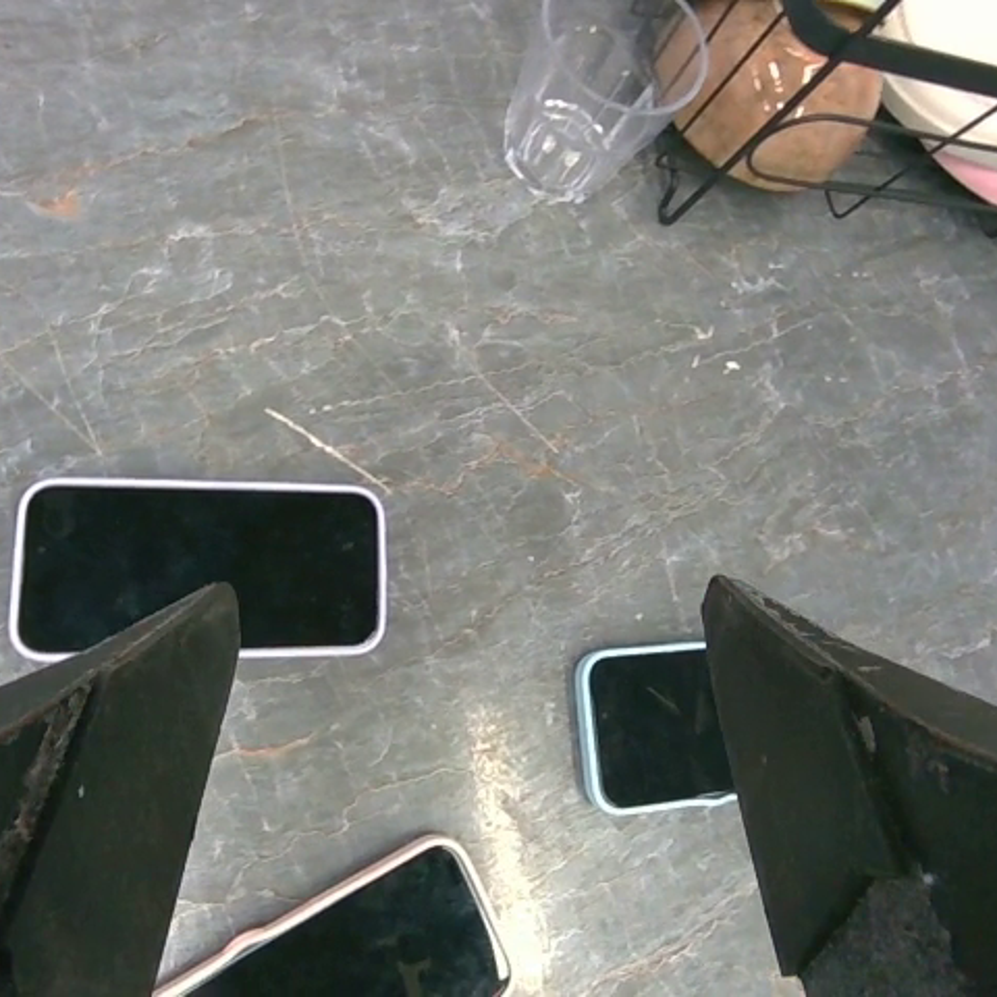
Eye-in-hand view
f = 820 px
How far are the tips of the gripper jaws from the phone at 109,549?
About 9.5 in straight-line.

